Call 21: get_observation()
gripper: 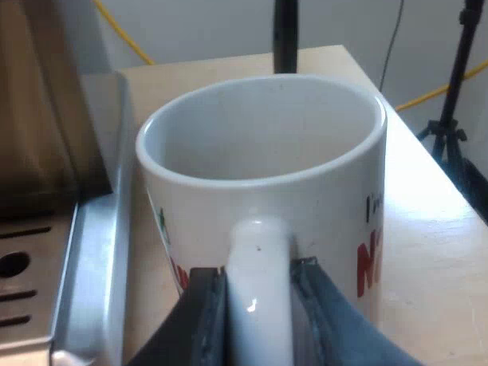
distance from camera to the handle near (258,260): 11.5 cm
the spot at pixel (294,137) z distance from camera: 20.6 cm
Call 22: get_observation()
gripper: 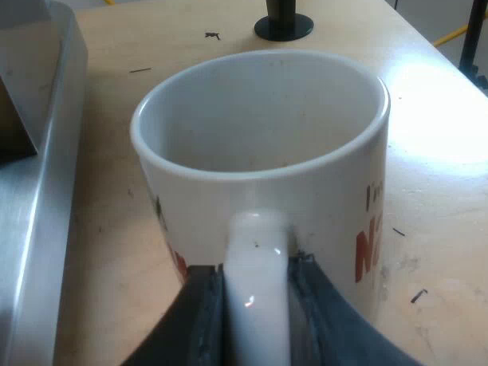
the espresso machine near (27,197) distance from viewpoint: 19.9 cm
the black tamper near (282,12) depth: 39.8 cm
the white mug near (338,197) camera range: 14.9 cm
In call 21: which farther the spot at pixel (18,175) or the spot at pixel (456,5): the spot at pixel (456,5)
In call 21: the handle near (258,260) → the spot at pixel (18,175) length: 24.9 cm
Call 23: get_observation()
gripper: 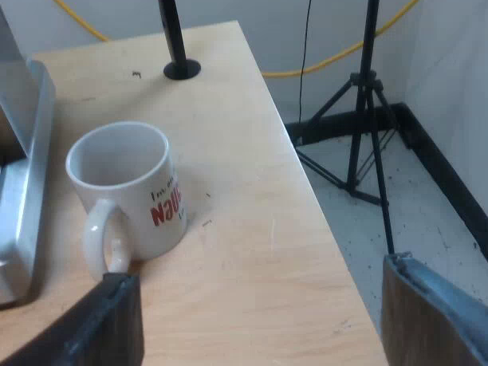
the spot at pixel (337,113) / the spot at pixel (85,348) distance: 152.1 cm
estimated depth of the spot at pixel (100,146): 42.1 cm
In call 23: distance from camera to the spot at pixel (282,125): 55.1 cm
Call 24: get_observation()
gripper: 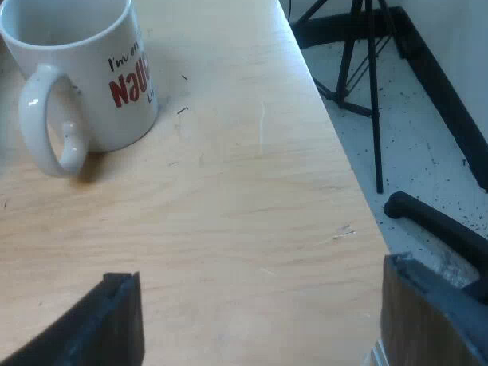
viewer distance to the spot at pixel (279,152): 35.1 cm
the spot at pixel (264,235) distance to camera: 31.2 cm
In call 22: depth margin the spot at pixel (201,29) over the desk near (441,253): 19.7 cm
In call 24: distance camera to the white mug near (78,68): 29.0 cm
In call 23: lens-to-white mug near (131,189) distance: 36.6 cm
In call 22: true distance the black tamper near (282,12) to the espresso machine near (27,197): 27.2 cm
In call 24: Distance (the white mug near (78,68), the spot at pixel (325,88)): 114.1 cm
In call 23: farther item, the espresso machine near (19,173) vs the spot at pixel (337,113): the spot at pixel (337,113)
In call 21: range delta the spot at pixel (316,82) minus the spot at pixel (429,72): -97.9 cm
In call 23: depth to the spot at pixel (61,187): 50.3 cm
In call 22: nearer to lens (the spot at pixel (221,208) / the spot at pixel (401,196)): the spot at pixel (221,208)
